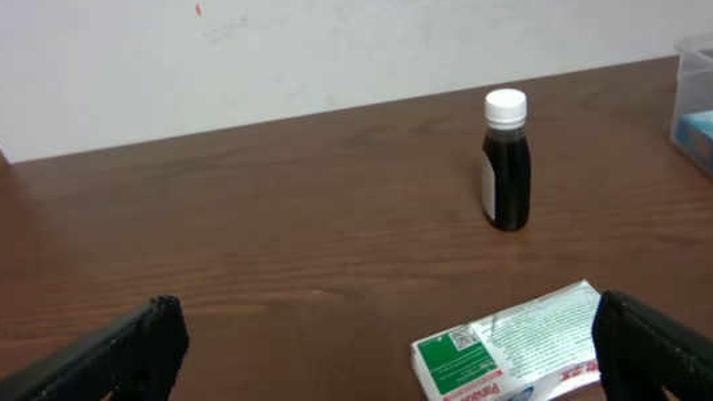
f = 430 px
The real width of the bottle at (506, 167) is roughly 1.3 inches.
